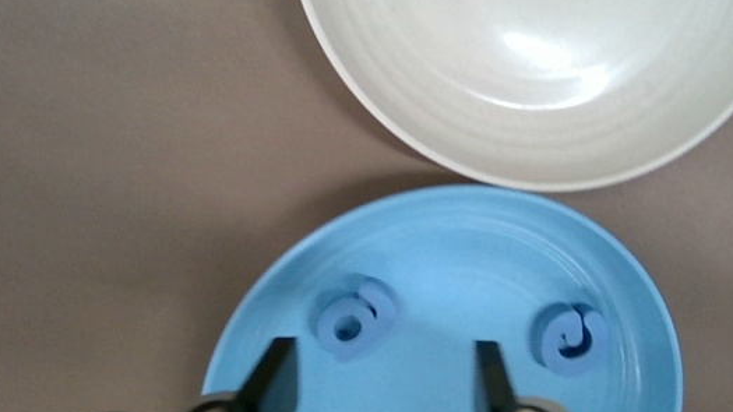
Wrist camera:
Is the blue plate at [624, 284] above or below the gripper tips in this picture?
above

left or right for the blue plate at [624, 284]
right

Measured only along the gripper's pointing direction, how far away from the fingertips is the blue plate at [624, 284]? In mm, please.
about 61 millimeters

